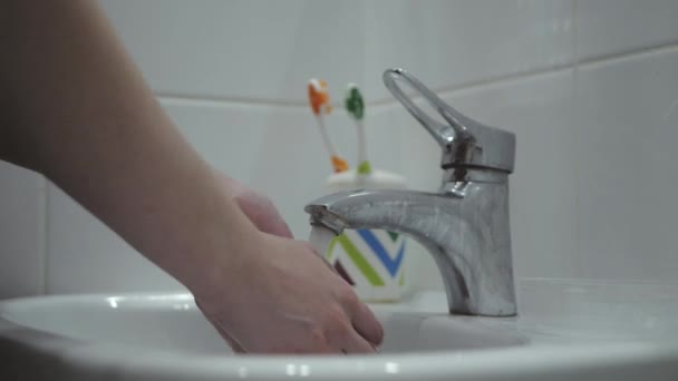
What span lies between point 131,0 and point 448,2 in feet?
1.03

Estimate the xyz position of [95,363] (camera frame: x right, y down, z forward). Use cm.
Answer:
(-9, 6, 27)

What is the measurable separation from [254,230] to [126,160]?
0.08 m

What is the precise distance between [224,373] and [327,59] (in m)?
0.64

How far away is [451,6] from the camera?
74cm

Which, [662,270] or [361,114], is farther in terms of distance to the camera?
[361,114]

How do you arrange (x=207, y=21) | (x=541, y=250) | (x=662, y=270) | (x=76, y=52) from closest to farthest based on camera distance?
(x=76, y=52)
(x=662, y=270)
(x=541, y=250)
(x=207, y=21)

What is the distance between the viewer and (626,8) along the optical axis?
560mm

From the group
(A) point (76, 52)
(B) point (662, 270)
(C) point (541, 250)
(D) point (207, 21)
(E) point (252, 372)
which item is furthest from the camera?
(D) point (207, 21)

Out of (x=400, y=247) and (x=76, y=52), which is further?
(x=400, y=247)

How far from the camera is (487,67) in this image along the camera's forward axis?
2.27 ft

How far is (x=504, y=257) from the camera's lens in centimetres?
54

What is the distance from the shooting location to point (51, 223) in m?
0.70

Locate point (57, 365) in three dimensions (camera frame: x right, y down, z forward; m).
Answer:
(-0.11, 0.07, 0.30)

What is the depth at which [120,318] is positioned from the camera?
2.15 ft

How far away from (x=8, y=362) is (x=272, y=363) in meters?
0.18

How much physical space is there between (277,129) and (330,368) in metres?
0.59

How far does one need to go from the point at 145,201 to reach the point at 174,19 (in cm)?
47

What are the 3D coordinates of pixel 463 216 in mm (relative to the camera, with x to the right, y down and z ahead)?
(88, 18, 529)

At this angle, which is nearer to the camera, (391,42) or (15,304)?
(15,304)

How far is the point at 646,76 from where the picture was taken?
1.79 ft

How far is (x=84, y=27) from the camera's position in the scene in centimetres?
31

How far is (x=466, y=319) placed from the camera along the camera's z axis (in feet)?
1.71
